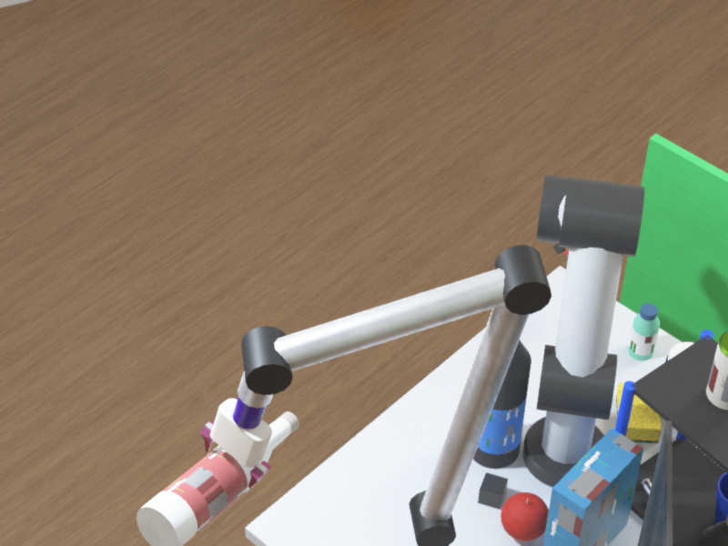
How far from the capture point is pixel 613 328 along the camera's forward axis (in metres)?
3.022

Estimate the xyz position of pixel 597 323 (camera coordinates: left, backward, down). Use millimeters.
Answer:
(-366, -2577, 79)

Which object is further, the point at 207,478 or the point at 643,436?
the point at 643,436

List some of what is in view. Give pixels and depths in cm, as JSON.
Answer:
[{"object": "bottle", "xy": [203, 492], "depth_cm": 227.7}]

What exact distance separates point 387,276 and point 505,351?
1752 mm

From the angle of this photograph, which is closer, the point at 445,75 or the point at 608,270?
the point at 608,270

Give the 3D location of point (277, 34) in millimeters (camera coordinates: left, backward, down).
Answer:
(244, -4616, -671)

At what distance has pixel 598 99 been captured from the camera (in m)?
4.436

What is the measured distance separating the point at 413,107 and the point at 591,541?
6.600 feet

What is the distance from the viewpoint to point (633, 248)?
98.50 inches

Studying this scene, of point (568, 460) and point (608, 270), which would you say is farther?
point (568, 460)

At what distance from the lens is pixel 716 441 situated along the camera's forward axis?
249.5cm

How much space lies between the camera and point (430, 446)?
282.3 cm

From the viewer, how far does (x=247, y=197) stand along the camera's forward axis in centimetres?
414.4

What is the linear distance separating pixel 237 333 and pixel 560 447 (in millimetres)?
1264

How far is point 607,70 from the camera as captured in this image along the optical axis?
14.844ft

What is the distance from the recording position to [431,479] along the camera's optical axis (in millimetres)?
2440

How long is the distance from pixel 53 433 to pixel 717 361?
1.668m
